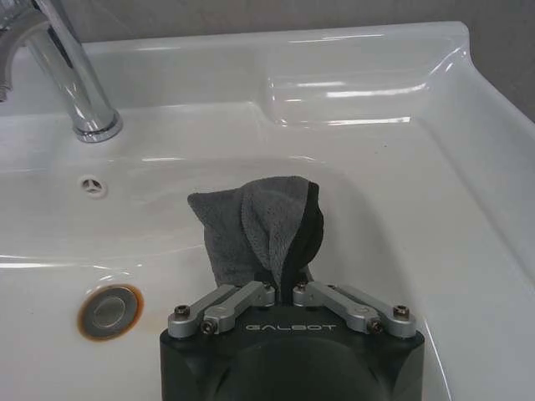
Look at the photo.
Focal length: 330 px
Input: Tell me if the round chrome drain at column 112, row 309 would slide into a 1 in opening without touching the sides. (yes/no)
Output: No.
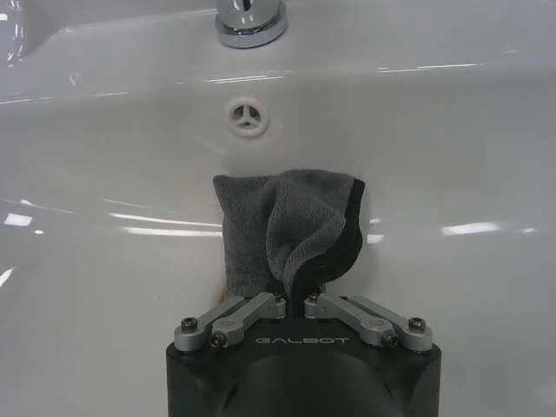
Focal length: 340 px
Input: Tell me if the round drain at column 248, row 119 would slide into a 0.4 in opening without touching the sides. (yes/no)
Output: No.
